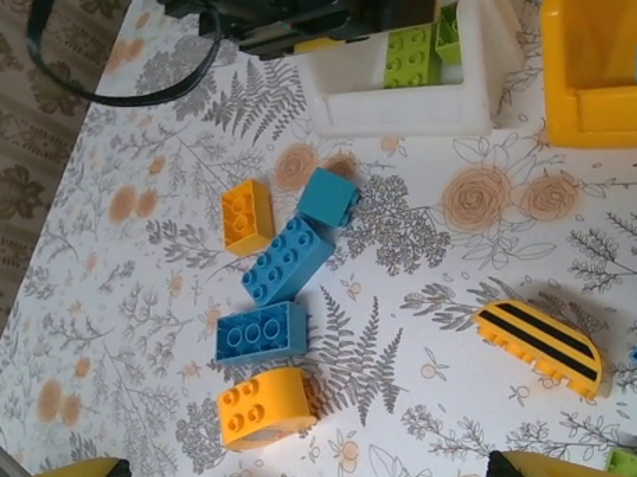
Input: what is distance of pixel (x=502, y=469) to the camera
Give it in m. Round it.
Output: About 0.09 m.
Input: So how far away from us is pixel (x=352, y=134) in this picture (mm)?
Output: Maybe 358 mm.
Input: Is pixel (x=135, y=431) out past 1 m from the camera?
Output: No.
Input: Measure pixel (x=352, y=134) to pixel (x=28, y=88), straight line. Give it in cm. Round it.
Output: Best guess: 49 cm.
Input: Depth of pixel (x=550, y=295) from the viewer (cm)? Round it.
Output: It's roughly 28 cm from the lens.
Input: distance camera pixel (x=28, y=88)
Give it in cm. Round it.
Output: Roughly 66 cm.
